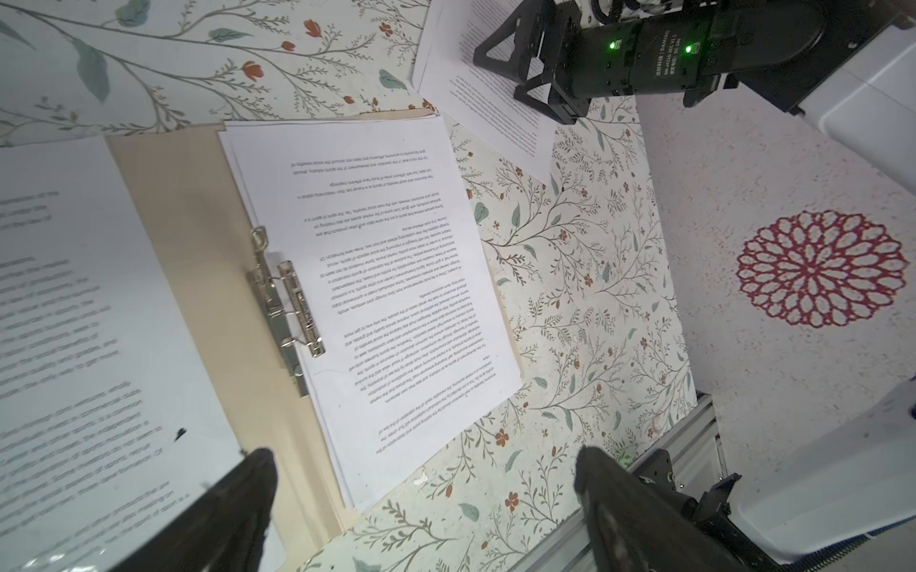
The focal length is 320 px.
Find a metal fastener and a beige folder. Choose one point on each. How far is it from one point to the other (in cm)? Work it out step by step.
Metal fastener: pixel (285, 307), depth ≈ 24.7 cm
Beige folder: pixel (188, 238), depth ≈ 22.5 cm
Offset across the image ≈ 7.5 cm
Depth offset = 24.7 - 22.5 = 2.2 cm
Total distance = √(offset across the image² + depth offset²) = √(7.5² + 2.2²) = 7.8 cm
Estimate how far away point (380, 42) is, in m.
0.333
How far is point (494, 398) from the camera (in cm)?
34.5
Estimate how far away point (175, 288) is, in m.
0.218
